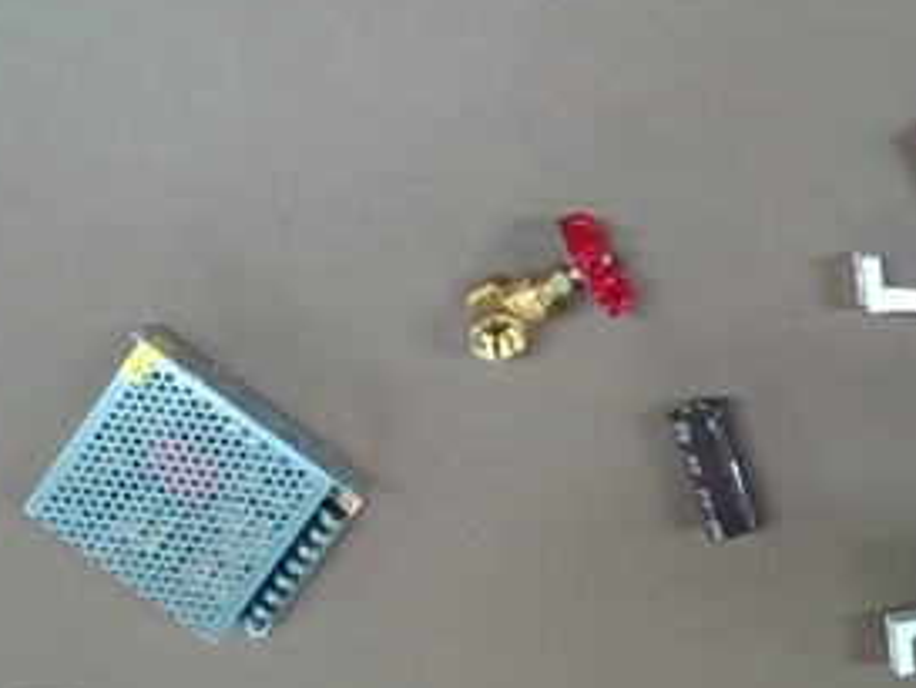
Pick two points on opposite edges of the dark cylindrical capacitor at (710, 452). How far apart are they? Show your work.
Physical size: about 6.7 cm
Edge pixels: (695, 400), (734, 535)
Apparent size = sqrt((734 - 695)^2 + (535 - 400)^2) = 141 px
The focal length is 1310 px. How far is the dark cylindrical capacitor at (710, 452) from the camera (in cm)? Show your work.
Distance = focal length * physical size / apparent size = 1310 * 6.7 / 141 = 62.2 cm
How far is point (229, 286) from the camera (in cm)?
62.4
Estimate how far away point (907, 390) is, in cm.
62.1
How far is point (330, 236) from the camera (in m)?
0.620
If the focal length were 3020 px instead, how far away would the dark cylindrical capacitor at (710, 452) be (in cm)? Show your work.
Distance = focal length * physical size / apparent size = 3020 * 6.7 / 141 = 143.5 cm
